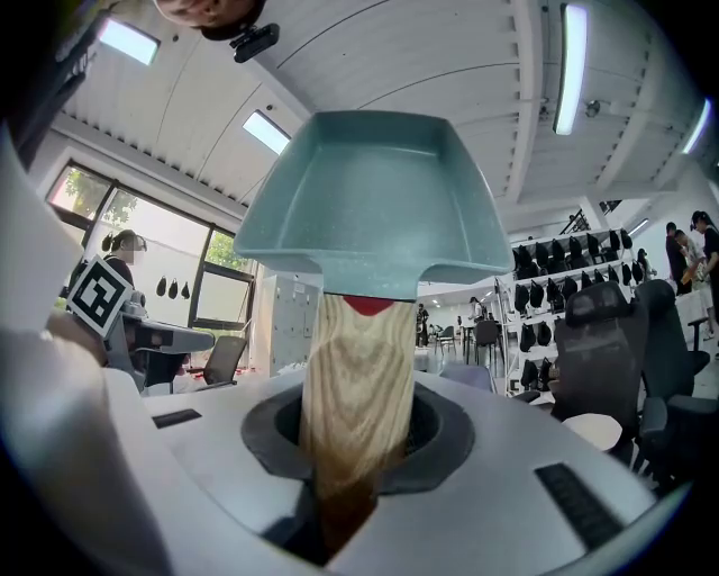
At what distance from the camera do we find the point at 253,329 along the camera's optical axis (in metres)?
2.404

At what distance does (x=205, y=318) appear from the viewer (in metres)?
1.961

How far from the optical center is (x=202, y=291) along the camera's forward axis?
1.990 metres

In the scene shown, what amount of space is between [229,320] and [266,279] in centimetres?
90.7

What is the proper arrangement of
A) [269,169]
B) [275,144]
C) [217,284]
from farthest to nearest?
[217,284], [269,169], [275,144]

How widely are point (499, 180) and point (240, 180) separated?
3559 millimetres

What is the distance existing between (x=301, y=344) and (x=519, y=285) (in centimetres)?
298.3

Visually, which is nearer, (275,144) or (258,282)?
(275,144)

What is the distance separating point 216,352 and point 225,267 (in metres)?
1.691

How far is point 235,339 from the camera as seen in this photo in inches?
48.70

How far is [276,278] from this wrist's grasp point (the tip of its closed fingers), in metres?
2.580

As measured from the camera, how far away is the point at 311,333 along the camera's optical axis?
274.2cm

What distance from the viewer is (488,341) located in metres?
2.482

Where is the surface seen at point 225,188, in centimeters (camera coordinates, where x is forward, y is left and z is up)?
(187.1, 196.0, 136.7)

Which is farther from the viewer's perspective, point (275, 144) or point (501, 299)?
point (501, 299)

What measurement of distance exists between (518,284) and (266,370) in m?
3.219

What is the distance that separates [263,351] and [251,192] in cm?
229.6

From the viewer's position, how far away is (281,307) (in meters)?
2.345

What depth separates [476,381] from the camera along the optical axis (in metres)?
0.757

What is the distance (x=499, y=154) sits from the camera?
1.412 metres

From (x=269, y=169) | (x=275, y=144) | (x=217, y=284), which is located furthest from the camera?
(x=217, y=284)

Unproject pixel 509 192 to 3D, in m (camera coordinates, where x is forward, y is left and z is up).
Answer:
(1.902, -2.220, 1.363)

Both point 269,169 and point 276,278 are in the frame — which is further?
point 276,278

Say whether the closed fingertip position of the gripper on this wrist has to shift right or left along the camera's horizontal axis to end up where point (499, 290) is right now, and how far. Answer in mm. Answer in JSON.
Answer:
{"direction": "right", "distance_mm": 1882}

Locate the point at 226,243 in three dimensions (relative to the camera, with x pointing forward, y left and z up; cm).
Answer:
(238.6, 227.4, 67.3)

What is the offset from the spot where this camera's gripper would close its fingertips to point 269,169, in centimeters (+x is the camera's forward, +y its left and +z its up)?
(162.5, 114.4, 147.2)

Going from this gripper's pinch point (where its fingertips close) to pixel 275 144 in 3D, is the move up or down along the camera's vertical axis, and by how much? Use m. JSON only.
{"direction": "up", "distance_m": 1.239}
